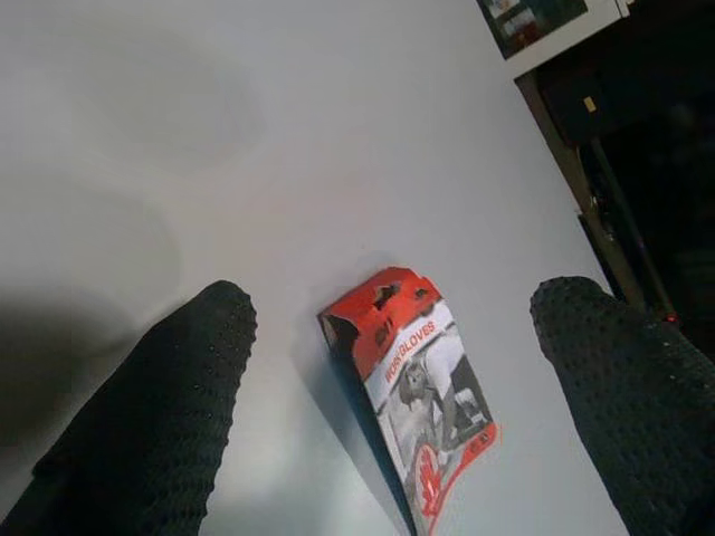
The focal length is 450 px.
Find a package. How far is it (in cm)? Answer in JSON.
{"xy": [391, 328], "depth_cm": 16.9}
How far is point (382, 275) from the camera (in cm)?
18.4
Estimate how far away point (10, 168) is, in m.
0.095
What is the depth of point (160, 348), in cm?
7.0
